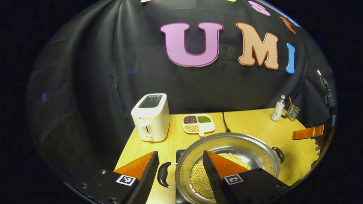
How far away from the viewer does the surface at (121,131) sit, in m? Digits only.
0.569
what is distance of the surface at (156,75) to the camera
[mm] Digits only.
544
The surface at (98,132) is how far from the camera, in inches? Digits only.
15.9
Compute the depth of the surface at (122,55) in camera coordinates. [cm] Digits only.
47.4
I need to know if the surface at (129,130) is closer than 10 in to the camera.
No.
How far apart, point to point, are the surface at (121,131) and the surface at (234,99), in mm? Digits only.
758
